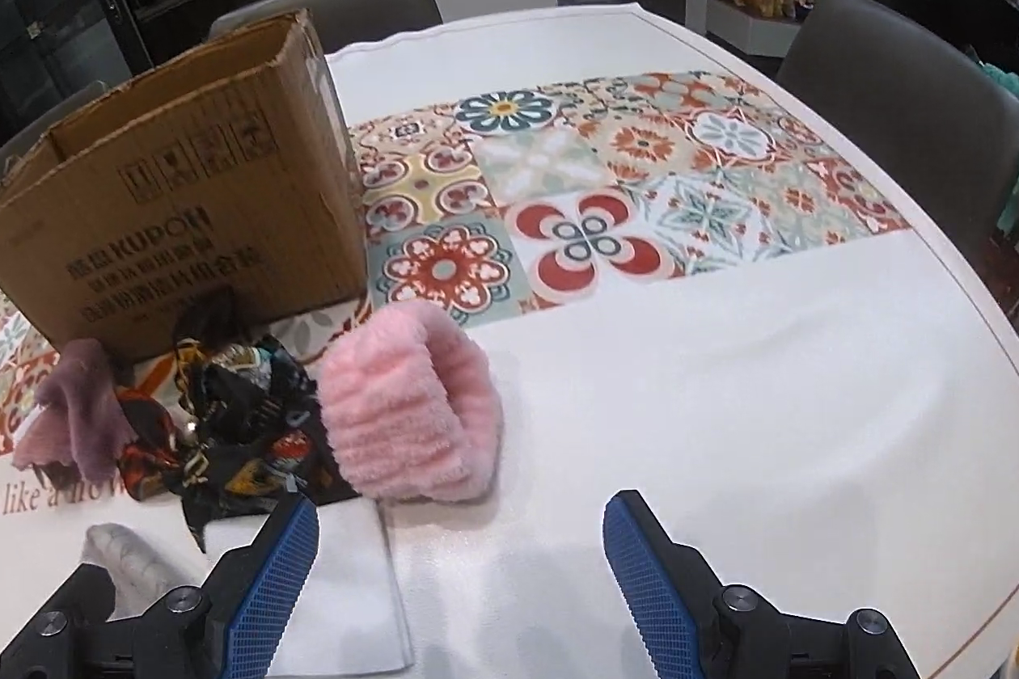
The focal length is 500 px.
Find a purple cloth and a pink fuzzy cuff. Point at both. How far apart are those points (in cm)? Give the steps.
Purple cloth: at (81, 431), depth ≈ 23.7 cm
Pink fuzzy cuff: at (404, 387), depth ≈ 17.7 cm
Offset in the image plane ≈ 21.3 cm
Depth offset = 23.7 − 17.7 = 6.0 cm
Total distance = √(offset in the image plane² + depth offset²) = √(21.3² + 6.0²) = 22.1 cm
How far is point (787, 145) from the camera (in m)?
0.348
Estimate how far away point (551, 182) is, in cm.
34.5
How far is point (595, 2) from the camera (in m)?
2.841
